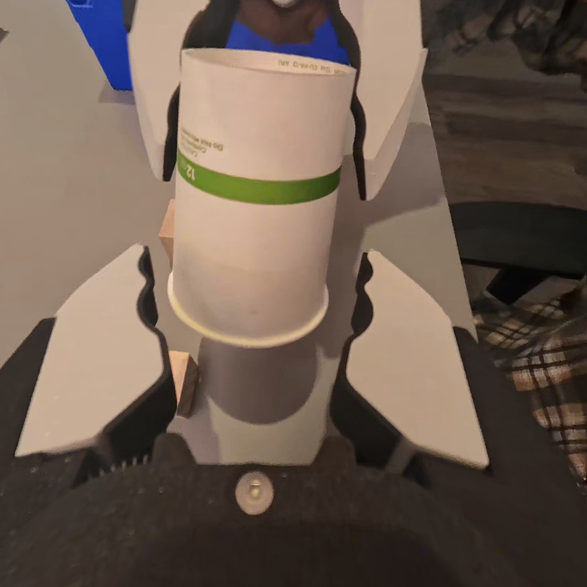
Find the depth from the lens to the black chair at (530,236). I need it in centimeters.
Approximately 39.0 centimeters.

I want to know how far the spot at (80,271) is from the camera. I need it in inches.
Maybe 10.3 inches.

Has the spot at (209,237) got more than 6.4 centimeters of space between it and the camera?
yes

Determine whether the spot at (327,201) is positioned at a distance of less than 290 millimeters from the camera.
yes

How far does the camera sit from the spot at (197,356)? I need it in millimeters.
It's about 247 millimeters away.

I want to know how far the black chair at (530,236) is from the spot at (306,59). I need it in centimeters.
~37.0 centimeters

